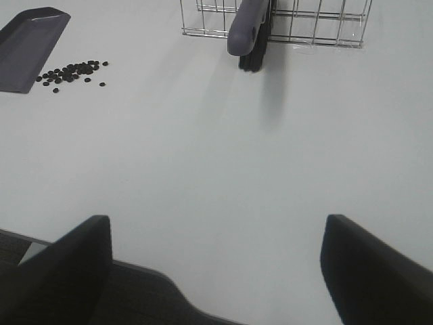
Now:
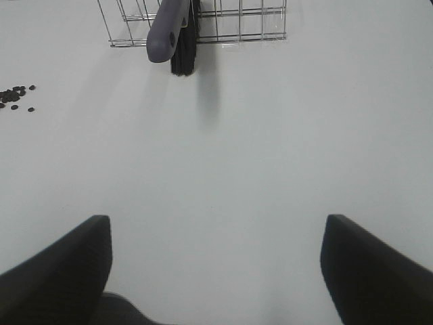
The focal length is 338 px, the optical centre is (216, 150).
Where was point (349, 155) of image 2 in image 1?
[417, 179]
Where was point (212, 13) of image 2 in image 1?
[287, 12]
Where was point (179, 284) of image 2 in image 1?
[223, 277]
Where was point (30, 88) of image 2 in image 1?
[103, 64]
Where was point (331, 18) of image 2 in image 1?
[413, 32]
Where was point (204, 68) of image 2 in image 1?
[272, 67]
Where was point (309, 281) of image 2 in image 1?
hidden
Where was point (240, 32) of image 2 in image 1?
[314, 35]
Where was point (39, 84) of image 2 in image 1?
[112, 61]
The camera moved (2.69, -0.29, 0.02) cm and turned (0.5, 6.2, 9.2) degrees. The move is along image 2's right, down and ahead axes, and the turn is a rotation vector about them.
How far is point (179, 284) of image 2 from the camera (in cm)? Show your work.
In image 1: (223, 277)
Lens distortion: small
Corrected for the turn = (223, 277) rotated by (-0.5, -6.2, -9.2) degrees = (207, 281)
Disparity in x = 207 - 179 = 28 px
Pixels from centre = 207 - 216 = -9 px
Depth = (focal length * move right - pixels from centre * move ahead) / disparity = (338 * 2.69 - (-9) * 0.02) / 28 = (909.22 - (-0.18)) / 28 = 909.4 / 28 = 32.5 cm
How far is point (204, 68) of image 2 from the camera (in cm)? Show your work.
In image 1: (272, 67)
Lens distortion: small
Corrected for the turn = (272, 67) rotated by (-0.5, -6.2, -9.2) degrees = (221, 66)
Disparity in x = 221 - 204 = 17 px
Pixels from centre = 221 - 216 = 5 px
Depth = (focal length * move right - pixels from centre * move ahead) / disparity = (338 * 2.69 - 5 * 0.02) / 17 = (909.22 - 0.1) / 17 = 909.12 / 17 = 53.5 cm
